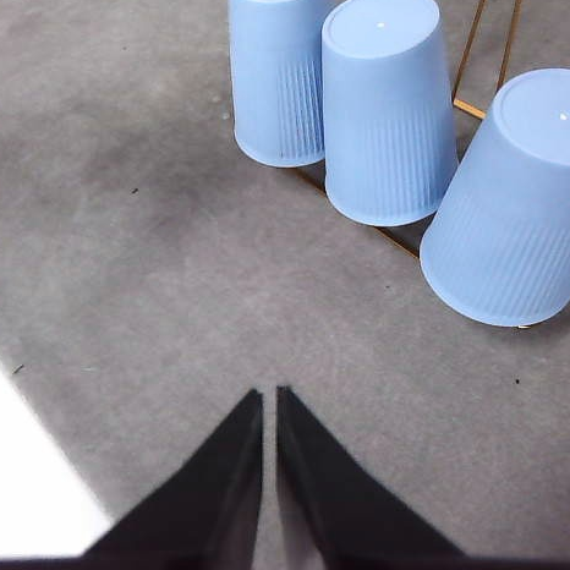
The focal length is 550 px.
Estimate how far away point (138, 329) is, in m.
0.37
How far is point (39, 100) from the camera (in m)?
0.51
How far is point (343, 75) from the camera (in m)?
0.27
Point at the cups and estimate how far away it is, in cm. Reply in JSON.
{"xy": [387, 103], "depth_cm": 27.2}
